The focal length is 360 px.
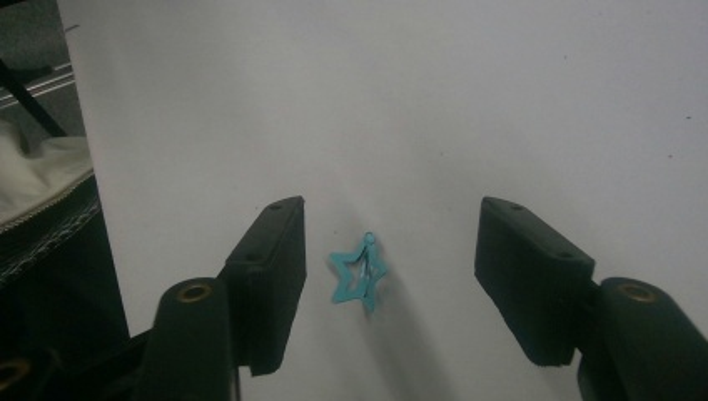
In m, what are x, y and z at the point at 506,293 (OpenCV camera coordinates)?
(0.035, 0.021, 0.083)

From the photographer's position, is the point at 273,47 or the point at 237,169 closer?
the point at 237,169

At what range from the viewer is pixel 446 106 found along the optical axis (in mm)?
177

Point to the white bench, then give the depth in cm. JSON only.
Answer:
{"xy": [418, 101], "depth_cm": 17.8}

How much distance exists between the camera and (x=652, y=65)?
0.181m

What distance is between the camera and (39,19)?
121.8cm

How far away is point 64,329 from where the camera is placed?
16.8 centimetres

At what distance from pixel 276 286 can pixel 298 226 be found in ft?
0.081

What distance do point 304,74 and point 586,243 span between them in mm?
152

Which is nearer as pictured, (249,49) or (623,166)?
(623,166)

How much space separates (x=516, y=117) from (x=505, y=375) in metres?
0.113

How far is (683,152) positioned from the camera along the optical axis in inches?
6.38

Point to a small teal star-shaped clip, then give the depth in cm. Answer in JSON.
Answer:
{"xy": [359, 279], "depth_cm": 14.7}

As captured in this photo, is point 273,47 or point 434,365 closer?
point 434,365

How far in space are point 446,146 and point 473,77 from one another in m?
0.043

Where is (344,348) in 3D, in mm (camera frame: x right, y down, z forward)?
(-3, 56, 138)

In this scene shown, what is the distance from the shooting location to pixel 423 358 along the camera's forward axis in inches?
5.34

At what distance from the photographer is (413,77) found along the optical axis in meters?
0.184

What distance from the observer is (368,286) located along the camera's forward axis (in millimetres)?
146
